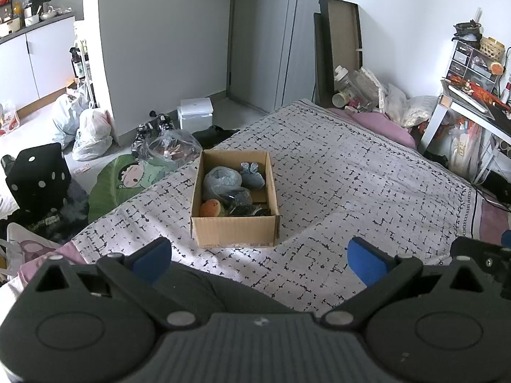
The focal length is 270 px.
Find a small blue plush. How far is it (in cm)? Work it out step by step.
Position in the image: (251, 175)
Edge pixels: (248, 163), (255, 189)
Size in the image = sqrt((255 - 248)^2 + (189 - 163)^2) = 27 px
Real size: about 6.2 cm
Depth = focal length * real size / size in the image = 270 * 6.2 / 27 = 62.0 cm
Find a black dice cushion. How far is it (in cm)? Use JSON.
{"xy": [38, 173], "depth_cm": 91.4}
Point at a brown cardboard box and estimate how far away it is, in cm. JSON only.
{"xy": [233, 233], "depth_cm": 47.9}
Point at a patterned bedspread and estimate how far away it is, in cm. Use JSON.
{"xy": [354, 187], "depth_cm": 67.3}
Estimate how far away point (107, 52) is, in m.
1.124
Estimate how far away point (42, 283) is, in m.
0.060
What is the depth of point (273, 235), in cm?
49.3
